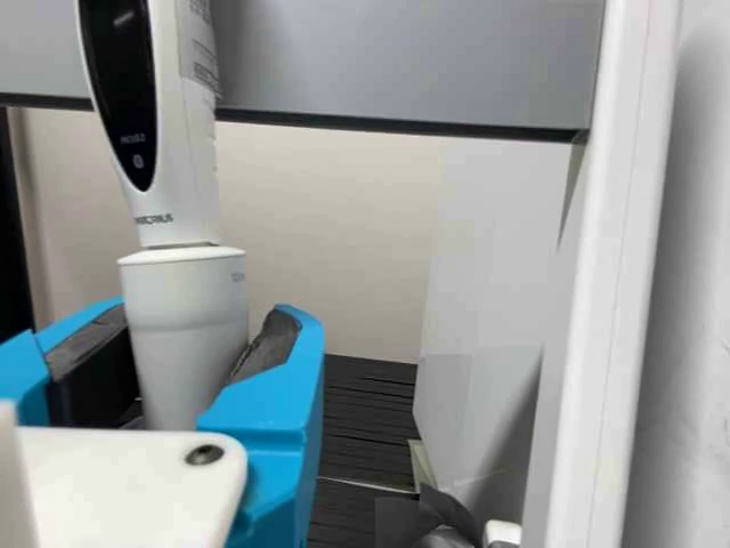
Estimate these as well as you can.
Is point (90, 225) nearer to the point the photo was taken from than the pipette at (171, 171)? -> no
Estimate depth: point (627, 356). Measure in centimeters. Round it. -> 14 centimeters
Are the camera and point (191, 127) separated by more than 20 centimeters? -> no
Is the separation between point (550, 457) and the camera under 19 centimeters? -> yes
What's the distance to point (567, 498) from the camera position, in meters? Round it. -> 0.15 meters
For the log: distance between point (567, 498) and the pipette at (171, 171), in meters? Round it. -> 0.14 meters
